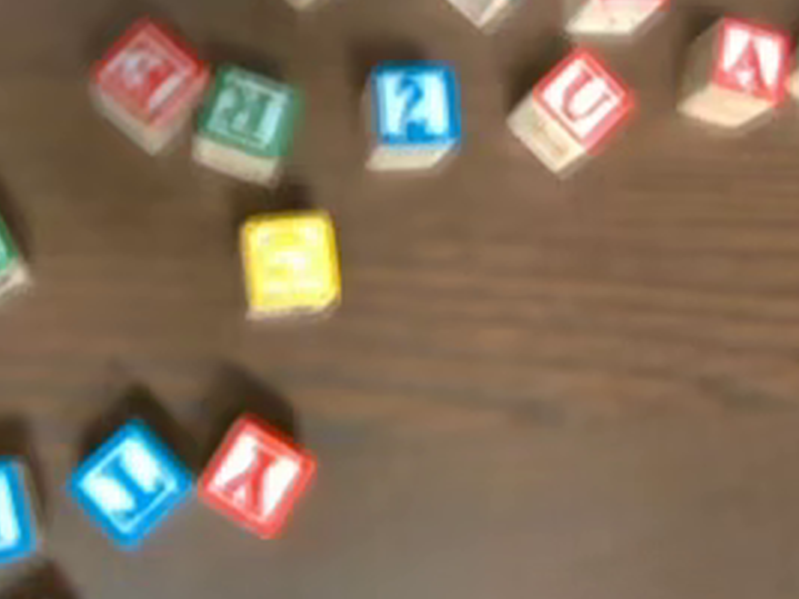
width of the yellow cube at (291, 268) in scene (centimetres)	3.2
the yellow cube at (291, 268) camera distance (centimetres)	33.6
